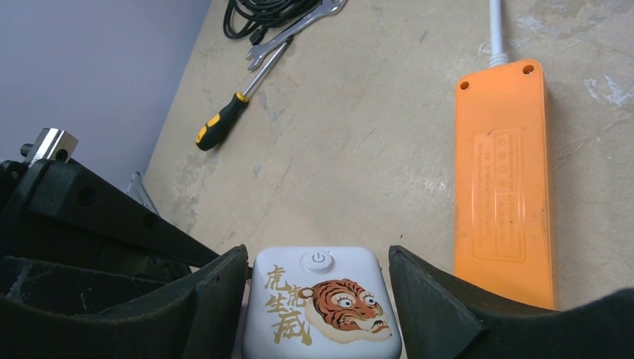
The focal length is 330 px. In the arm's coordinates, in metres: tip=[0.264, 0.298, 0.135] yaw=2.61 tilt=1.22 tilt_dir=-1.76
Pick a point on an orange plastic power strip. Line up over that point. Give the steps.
Orange plastic power strip: at (505, 222)
Going straight down, the gripper lands at: (433, 253)
Offset right in the picture ≈ 0.057 m
Offset up in the picture ≈ 0.012 m
Picture right, in the arm's axes = (cos(yaw), sin(yaw)) = (cos(2.61), sin(2.61)) = (-0.862, 0.507)
Picture up, in the arm's axes = (-sin(yaw), cos(yaw)) = (-0.507, -0.862)
Move = offset right · picture right + offset up · picture up = 0.057 · (-0.862, 0.507) + 0.012 · (-0.507, -0.862) = (-0.055, 0.019) m
New position = tip + move = (0.264, 0.298) + (-0.055, 0.019) = (0.209, 0.317) m
Distance to move = √((-0.055)² + 0.019²) = 0.058 m
Lined up already (within 0.02 m)? 0.058 ≥ 0.02, so no
